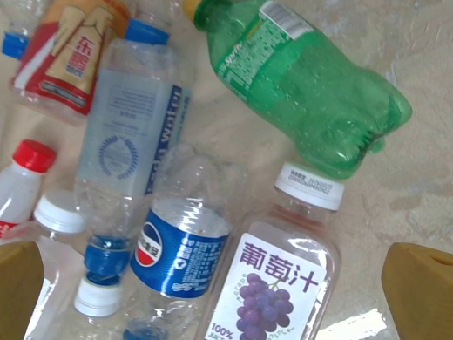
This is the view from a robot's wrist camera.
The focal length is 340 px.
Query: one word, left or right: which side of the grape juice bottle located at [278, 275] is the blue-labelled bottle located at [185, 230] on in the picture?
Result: Left
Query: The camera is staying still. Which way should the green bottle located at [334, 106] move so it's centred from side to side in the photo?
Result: Left
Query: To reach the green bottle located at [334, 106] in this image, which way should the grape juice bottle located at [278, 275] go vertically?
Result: Up
